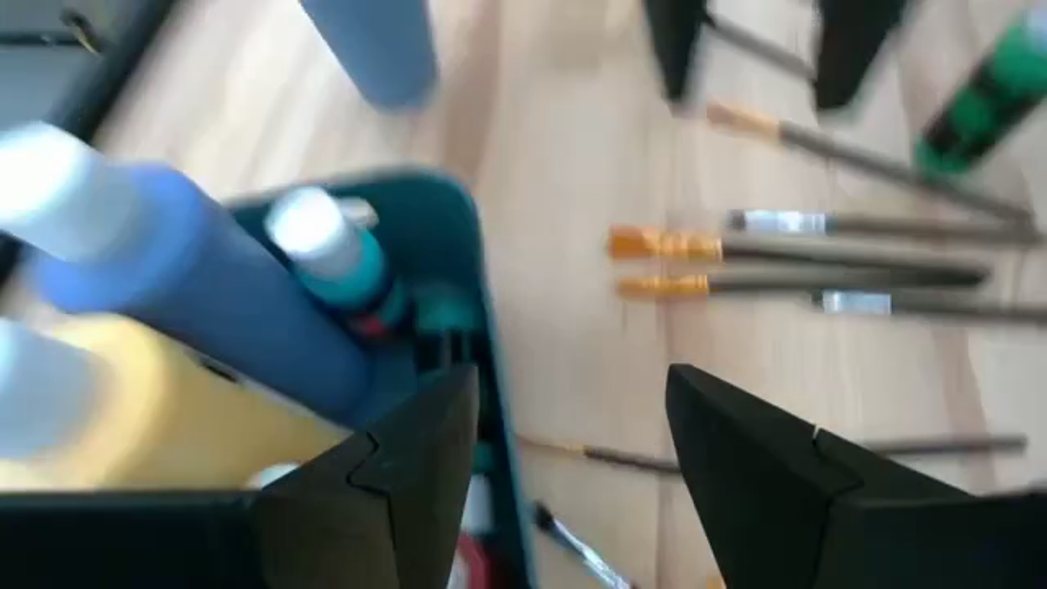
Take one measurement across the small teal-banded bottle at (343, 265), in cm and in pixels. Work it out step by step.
Actual span ≈ 3.3 cm
Opposite edges: (314, 296), (374, 235)
Apparent span = √((374 − 314)² + (296 − 235)²) = 86 px
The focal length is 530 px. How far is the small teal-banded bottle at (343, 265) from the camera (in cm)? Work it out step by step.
Distance from the camera = focal length × actual span ÷ apparent span = 530 × 3.3 ÷ 86 = 20.3 cm
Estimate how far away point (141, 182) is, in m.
0.149
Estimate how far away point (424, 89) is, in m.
0.346
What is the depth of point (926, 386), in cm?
24.0
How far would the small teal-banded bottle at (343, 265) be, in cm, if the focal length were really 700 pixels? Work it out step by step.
Distance from the camera = focal length × actual span ÷ apparent span = 700 × 3.3 ÷ 86 = 26.9 cm
